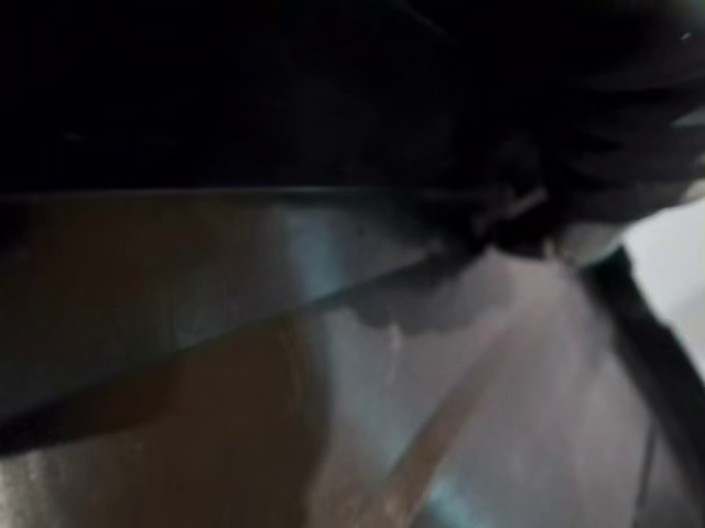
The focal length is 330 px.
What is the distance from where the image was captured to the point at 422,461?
2.87 inches

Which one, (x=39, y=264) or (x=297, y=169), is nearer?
(x=39, y=264)

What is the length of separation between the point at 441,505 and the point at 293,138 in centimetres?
8.4

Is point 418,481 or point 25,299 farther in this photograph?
point 418,481

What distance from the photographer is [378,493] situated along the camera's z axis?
0.207 feet

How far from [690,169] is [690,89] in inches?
0.69

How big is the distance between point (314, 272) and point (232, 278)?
0.060 feet

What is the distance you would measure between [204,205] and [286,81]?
0.028m

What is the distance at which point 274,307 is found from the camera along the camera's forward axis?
66 millimetres

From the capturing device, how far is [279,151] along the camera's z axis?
0.070 m

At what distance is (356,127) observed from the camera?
0.249 feet

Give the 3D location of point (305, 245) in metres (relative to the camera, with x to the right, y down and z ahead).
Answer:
(-0.013, -0.006, 0.075)

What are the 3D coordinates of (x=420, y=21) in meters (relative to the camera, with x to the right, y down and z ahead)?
(0.011, -0.048, 0.064)

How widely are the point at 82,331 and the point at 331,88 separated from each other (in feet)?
0.196

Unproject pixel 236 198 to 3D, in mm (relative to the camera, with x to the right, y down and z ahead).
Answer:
(-26, -15, 67)

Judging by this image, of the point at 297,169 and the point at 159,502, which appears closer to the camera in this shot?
the point at 159,502

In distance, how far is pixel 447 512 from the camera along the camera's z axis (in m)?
0.072

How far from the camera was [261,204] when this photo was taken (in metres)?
0.071

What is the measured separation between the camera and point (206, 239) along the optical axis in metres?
0.062

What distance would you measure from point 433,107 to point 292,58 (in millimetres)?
33

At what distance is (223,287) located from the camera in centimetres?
6.1
